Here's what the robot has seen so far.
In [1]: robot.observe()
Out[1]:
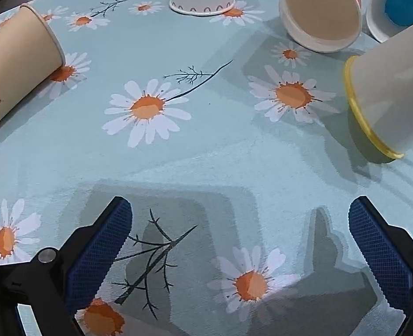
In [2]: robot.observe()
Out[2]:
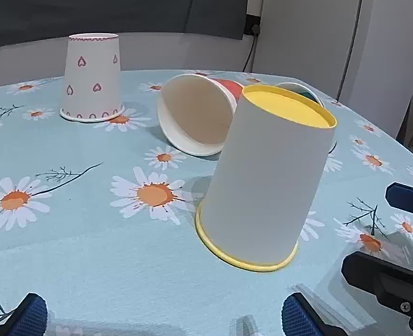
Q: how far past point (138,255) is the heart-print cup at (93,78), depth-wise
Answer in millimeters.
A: around 115 millimetres
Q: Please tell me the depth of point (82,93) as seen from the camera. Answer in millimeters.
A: around 277 millimetres
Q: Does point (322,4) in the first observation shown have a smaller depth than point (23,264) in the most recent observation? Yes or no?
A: no
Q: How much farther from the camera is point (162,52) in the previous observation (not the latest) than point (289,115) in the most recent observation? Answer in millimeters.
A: 77 millimetres
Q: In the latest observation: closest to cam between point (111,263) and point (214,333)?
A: point (214,333)
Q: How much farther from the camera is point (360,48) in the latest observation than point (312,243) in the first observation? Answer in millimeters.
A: 595 millimetres
